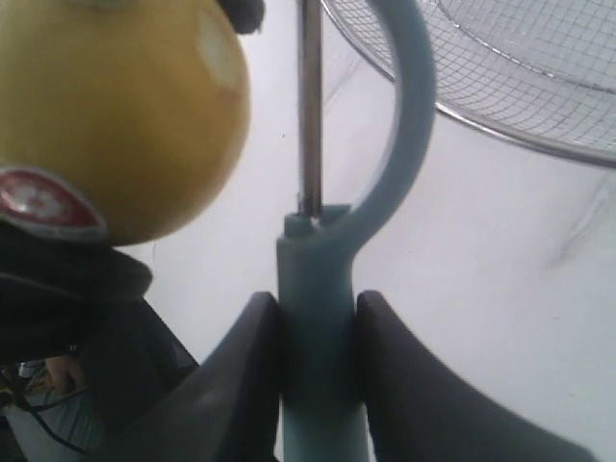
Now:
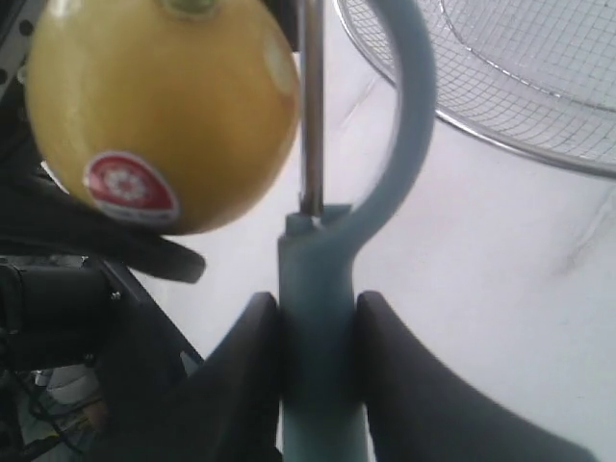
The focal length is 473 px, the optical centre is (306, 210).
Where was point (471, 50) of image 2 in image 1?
[459, 27]
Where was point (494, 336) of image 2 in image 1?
[484, 331]
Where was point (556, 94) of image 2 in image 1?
[549, 74]
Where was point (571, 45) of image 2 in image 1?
[565, 20]
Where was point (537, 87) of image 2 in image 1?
[529, 66]
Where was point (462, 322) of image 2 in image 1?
[451, 317]
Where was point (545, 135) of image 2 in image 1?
[536, 118]
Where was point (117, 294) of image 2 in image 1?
hidden
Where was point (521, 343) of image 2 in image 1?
[512, 338]
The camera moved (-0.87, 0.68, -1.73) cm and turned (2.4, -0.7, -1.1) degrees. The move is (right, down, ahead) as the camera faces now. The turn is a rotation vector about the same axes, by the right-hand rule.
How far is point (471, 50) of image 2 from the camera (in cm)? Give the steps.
Match in image 1: (459, 27)
Lens distortion: small
Without the rotation = (459, 27) rotated by (-2.4, 0.7, 1.1) degrees = (466, 52)
Shift in x = 466 − 471 = -5 px, too small to triangulate
Estimated depth ≈ 30.6 cm
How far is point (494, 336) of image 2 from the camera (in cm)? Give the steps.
Match in image 1: (484, 331)
Lens distortion: small
Without the rotation = (484, 331) rotated by (-2.4, 0.7, 1.1) degrees = (490, 357)
Shift in y = 357 − 336 = 21 px
Pixels from centre = 357 − 210 = 147 px
Depth = (focal length × move down − pixels from centre × move ahead) ÷ shift = (473 × 0.68 − 147 × (-1.73)) ÷ 21 = (321.64 − (-254.31)) ÷ 21 = 575.95 ÷ 21 = 27.4 cm
